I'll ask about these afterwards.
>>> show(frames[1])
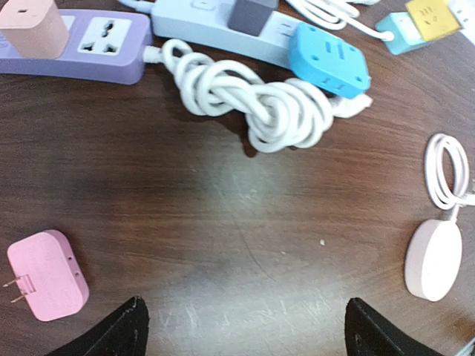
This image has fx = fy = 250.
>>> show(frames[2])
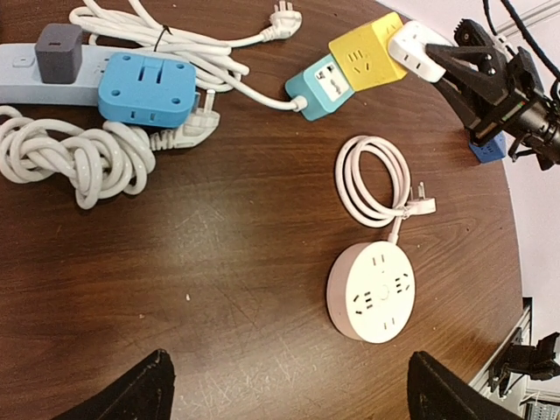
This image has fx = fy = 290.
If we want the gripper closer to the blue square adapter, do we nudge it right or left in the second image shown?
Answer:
left
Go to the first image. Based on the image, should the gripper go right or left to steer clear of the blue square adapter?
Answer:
left
